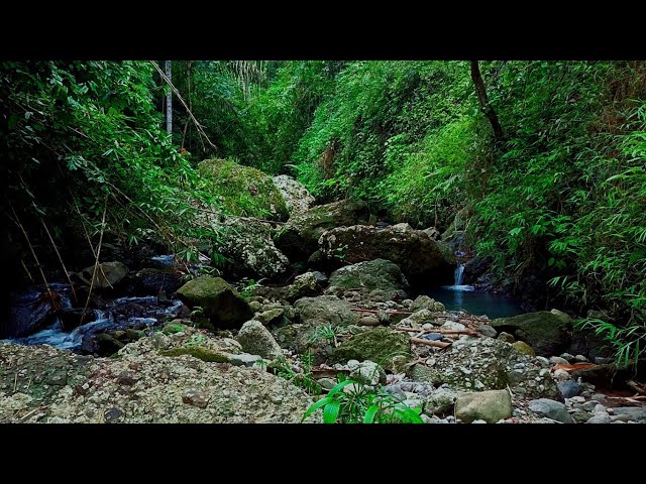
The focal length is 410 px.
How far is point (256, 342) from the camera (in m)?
2.562
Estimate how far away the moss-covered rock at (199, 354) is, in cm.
193.3
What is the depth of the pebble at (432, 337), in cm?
289.0
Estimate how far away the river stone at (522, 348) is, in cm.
261.5
